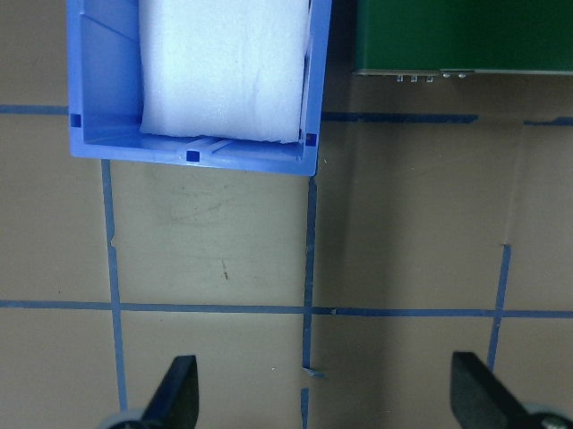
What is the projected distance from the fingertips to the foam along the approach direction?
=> I'd say 0.282 m.
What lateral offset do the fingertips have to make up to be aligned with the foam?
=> 0.080 m to the left to line up with the foam.
